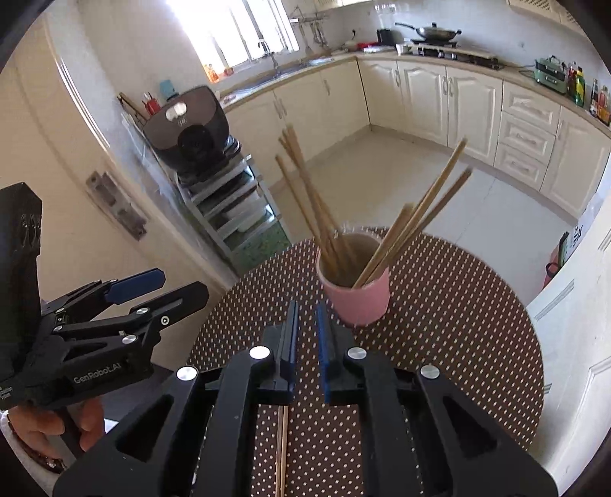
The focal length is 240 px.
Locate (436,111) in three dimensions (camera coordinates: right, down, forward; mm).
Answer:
(971, -1013, 1320)

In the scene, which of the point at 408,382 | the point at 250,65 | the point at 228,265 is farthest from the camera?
the point at 250,65

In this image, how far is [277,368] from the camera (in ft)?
0.23

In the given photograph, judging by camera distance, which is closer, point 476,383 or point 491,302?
point 476,383

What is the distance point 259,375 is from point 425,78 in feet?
6.15

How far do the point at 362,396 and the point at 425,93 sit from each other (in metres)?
1.90

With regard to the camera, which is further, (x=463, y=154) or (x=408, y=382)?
(x=463, y=154)

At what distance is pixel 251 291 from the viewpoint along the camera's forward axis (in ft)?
1.32

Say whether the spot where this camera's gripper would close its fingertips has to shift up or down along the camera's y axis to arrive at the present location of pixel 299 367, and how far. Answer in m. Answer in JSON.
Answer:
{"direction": "down", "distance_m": 0.127}

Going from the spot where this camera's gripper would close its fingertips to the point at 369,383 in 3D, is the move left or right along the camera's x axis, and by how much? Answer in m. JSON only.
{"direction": "right", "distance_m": 0.018}

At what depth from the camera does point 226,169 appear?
32.06 inches

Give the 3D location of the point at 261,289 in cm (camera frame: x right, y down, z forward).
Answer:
(-7.6, 7.1, 39.8)

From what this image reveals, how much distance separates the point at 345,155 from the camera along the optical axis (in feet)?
6.03

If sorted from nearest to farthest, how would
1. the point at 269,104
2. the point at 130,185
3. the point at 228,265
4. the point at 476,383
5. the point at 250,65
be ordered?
1. the point at 476,383
2. the point at 130,185
3. the point at 228,265
4. the point at 269,104
5. the point at 250,65

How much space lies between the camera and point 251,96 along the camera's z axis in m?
1.25

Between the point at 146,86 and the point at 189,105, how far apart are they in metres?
1.23

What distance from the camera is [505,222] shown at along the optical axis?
3.333 ft

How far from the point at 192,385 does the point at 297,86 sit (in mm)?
1776

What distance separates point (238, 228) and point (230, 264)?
0.18 m

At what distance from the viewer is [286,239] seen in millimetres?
1169

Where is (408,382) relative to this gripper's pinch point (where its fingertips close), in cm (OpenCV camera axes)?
(3.3, 0.8, -6.5)

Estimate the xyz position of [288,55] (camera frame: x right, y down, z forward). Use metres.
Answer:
(-0.156, -1.835, 1.671)

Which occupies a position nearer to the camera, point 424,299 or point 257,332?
point 424,299

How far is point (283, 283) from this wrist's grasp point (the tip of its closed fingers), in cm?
26.7

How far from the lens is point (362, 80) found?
1621mm

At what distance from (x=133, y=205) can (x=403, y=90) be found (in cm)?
191.7

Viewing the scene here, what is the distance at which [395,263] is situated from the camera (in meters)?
0.35
